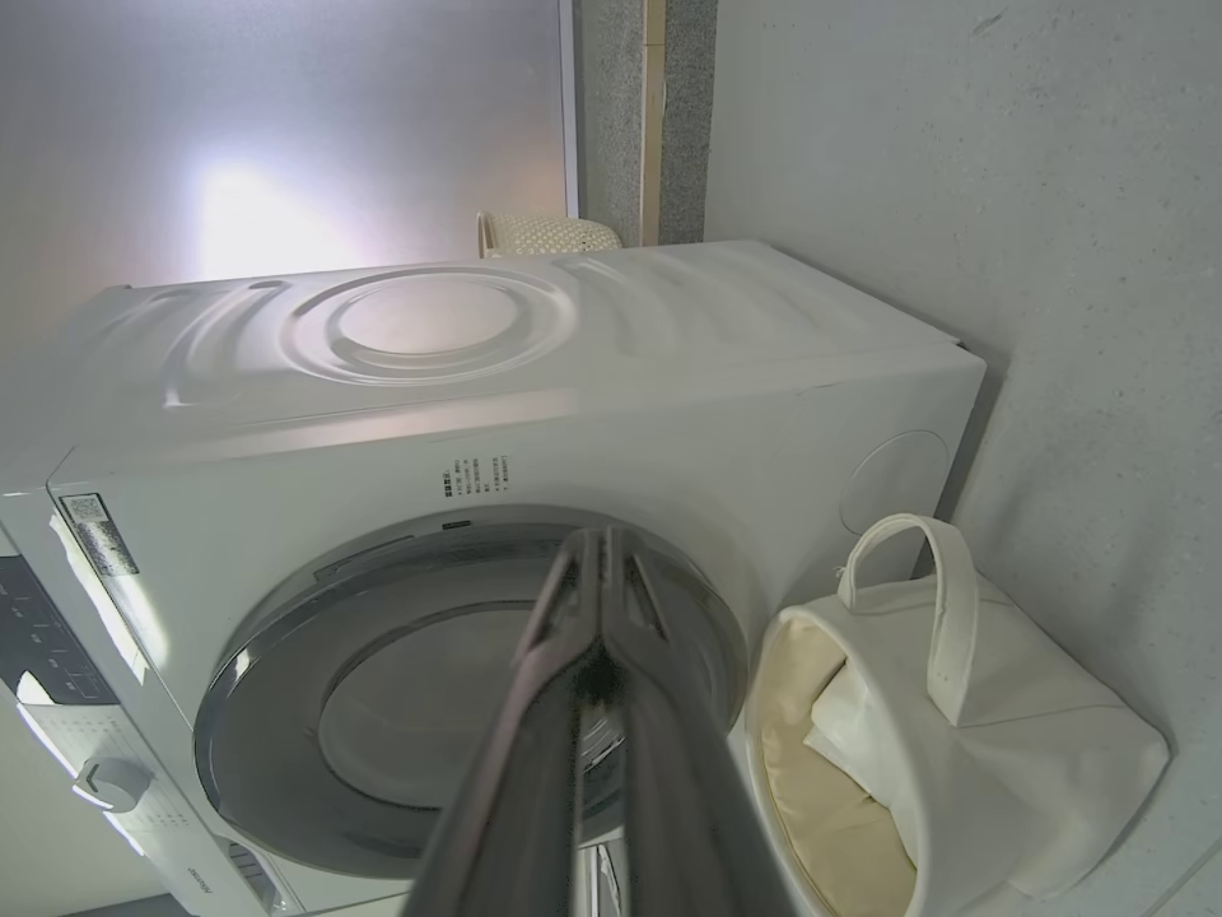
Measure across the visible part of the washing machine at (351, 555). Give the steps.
Actual span ≈ 83.8 cm
Edges: (61, 770), (769, 248)
Span in the image = √((769 - 61)² + (770 - 248)²) = 880 px
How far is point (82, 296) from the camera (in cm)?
102.2
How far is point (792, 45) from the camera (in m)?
0.695
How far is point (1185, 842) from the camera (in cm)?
41.3
